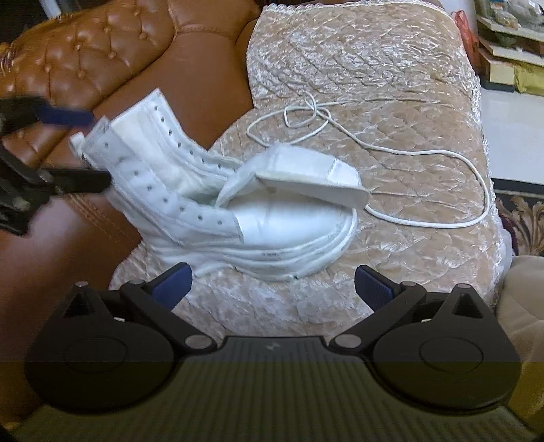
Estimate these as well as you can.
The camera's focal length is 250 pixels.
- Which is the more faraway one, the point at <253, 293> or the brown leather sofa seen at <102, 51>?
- The brown leather sofa seen at <102, 51> lies farther out.
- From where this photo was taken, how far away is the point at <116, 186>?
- That's 17 centimeters.
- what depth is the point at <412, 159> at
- 29 centimeters from the camera.
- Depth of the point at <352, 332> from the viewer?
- Depth: 6 centimeters.
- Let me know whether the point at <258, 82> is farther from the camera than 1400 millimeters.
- No
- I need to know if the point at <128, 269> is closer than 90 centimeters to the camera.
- Yes
